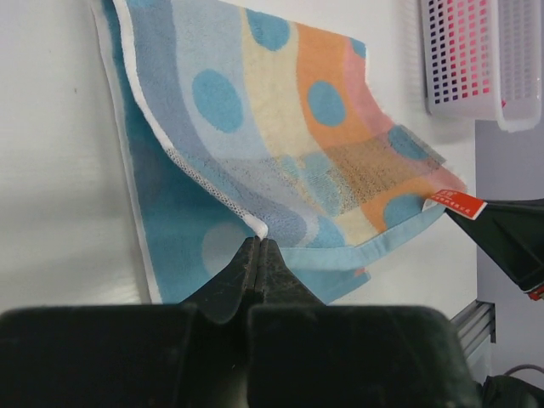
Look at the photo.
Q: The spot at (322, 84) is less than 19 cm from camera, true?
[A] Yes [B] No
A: B
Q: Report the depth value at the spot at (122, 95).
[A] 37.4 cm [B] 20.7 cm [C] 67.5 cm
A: B
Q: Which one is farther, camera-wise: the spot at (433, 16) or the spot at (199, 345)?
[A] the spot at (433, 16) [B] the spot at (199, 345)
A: A
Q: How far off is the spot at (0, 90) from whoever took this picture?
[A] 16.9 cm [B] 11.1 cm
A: A
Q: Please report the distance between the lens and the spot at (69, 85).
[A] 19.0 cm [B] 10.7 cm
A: A
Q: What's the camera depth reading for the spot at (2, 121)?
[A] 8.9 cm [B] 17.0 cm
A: B
